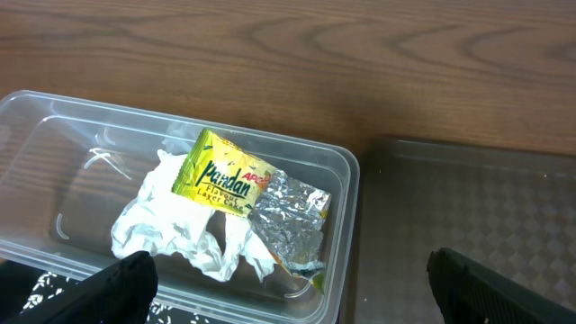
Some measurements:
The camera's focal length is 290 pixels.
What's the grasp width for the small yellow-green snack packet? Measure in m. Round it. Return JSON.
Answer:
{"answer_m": 0.06}
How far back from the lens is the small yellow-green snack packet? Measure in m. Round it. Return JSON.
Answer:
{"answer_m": 0.24}
